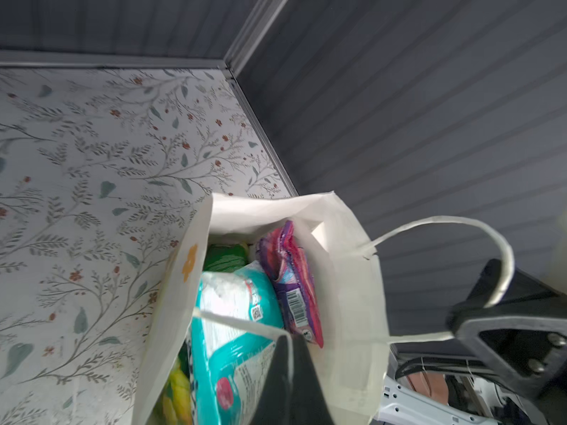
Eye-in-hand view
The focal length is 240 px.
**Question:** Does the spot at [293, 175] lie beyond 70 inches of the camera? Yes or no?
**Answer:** no

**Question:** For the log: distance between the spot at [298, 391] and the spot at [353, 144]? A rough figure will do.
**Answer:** About 24 inches, straight-line.

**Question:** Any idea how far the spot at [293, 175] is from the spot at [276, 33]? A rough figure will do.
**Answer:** 14 inches

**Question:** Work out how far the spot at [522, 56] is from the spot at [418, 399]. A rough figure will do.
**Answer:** The distance is about 22 inches.

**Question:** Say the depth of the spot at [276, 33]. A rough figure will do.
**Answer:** The depth is 24 inches.

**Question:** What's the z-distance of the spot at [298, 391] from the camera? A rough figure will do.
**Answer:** Maybe 3 inches.

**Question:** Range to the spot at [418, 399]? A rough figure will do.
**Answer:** It's roughly 16 inches from the lens.

